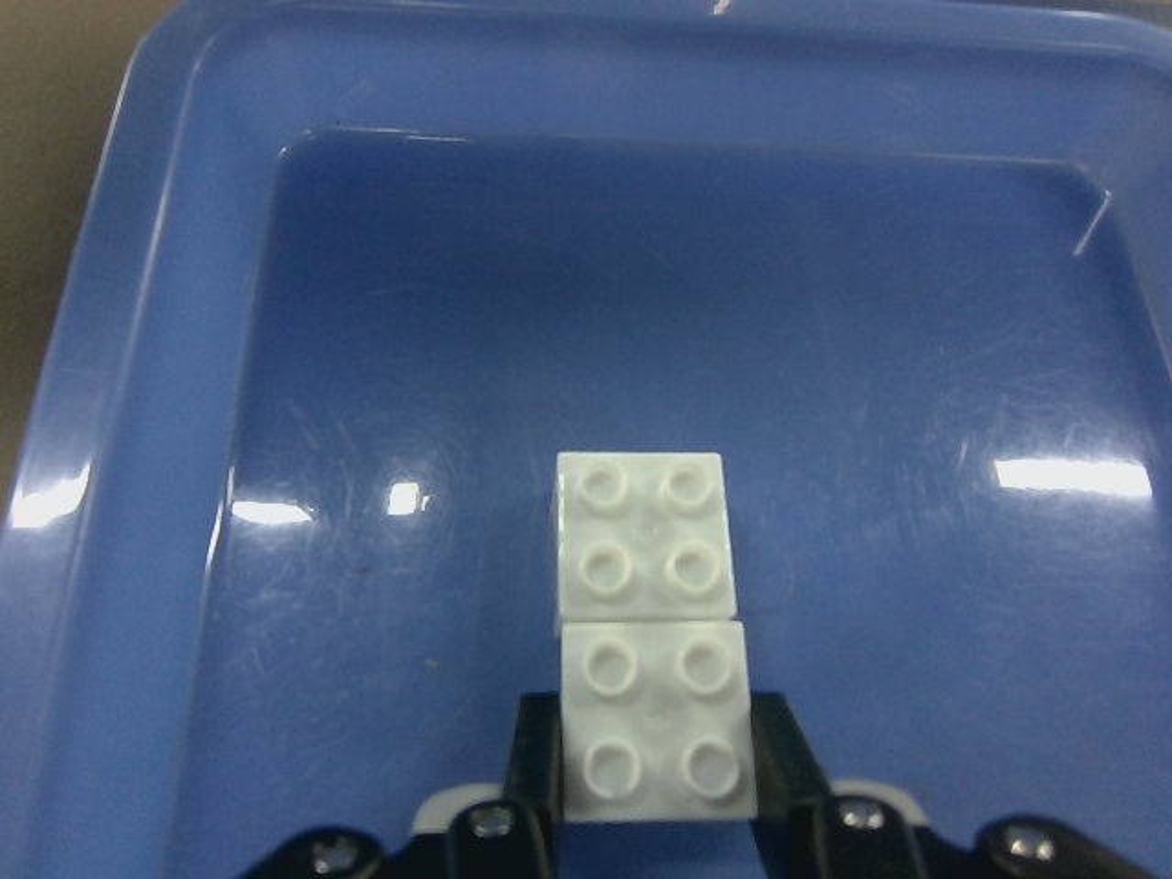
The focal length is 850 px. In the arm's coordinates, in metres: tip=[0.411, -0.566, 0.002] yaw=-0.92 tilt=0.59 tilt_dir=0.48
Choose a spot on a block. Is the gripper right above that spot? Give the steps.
Block: pixel (656, 746)
Where the gripper would land: (652, 746)
Error right in the image ≈ -0.002 m
Error up in the image ≈ -0.002 m
Image right, in the arm's axes = (cos(yaw), sin(yaw)) = (cos(-0.92), sin(-0.92)) = (0.606, -0.796)
Image up, in the arm's axes = (-sin(yaw), cos(yaw)) = (0.796, 0.606)
Move = error right × image right + error up × image up = -0.002 × (0.606, -0.796) + (-0.002) × (0.796, 0.606) = (-0.003, 0.000) m
Goal = tip + move = (0.411, -0.566) + (-0.003, 0.000) = (0.408, -0.566) m
Distance to move = √((-0.003)² + 0.000²) = 0.003 m
Lined up (within 0.02 m)? 0.003 < 0.02, so yes
